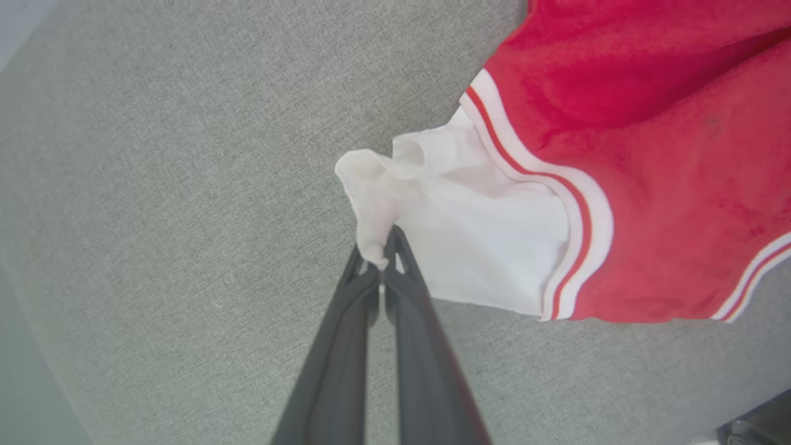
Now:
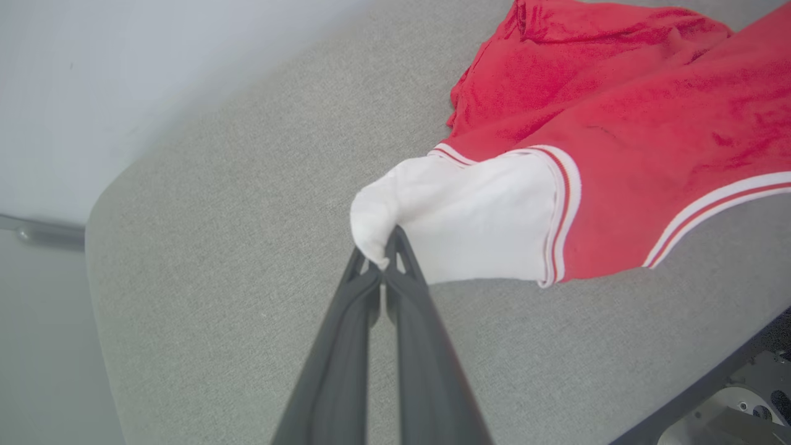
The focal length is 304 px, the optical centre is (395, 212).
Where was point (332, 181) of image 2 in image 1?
[308, 87]
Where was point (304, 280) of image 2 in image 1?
[274, 259]
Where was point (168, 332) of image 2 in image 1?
[93, 318]
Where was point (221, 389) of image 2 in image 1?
[176, 395]
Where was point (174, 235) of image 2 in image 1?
[72, 177]
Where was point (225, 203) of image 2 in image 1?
[136, 125]
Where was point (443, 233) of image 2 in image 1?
moved
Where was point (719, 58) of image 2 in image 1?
out of view
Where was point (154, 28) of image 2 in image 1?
out of view
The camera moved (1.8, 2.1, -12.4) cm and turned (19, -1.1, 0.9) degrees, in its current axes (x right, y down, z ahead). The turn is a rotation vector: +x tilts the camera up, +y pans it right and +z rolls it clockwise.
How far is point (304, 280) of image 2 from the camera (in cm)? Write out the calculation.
Match in image 1: (274, 259)
Lens distortion: small
Without the rotation = (274, 259) rotated by (-19, 1.1, -0.9) degrees = (269, 374)
Disparity in y = 374 − 280 = 94 px
Pixels from centre = 374 − 212 = 162 px
Depth = (focal length × move down − pixels from centre × move ahead) ÷ disparity = (304 × 2.1 − 162 × (-12.4)) ÷ 94 = (638.4 − (-2008.8)) ÷ 94 = 2647.2 ÷ 94 = 28.2 cm
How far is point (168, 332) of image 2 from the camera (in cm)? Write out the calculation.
Match in image 1: (93, 318)
Lens distortion: too large to triangulate
Estimated depth ≈ 29.7 cm
